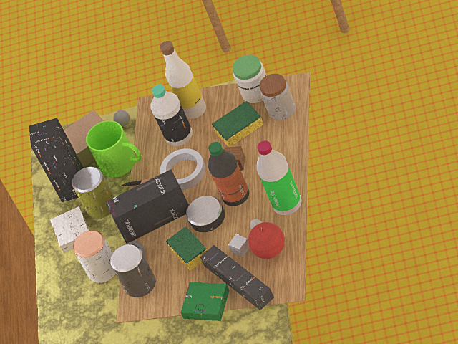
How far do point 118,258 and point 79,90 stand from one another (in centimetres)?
183.8

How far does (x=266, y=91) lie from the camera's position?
13.838 feet

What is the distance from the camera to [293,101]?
168.47 inches

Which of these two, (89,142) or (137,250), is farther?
(89,142)

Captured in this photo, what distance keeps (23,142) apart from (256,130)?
5.215 ft

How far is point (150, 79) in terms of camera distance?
18.799 feet

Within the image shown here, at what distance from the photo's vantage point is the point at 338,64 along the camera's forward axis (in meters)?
5.555

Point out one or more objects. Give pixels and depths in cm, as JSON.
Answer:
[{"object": "box", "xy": [148, 206], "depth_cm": 412.3}, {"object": "can", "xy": [205, 213], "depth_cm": 412.7}]

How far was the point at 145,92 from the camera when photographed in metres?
5.701

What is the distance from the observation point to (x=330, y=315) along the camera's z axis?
4.992 metres

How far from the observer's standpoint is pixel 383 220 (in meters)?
5.144

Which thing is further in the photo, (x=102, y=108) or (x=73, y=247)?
(x=102, y=108)

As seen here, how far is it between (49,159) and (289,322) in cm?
69.9

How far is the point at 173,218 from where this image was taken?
13.714 ft

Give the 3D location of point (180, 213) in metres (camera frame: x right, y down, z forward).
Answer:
(-0.111, 0.094, 4.178)

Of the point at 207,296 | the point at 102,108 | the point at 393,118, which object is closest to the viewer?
the point at 207,296

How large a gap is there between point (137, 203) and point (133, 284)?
197mm

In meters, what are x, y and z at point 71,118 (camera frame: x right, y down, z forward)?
(-0.492, -0.167, 5.719)
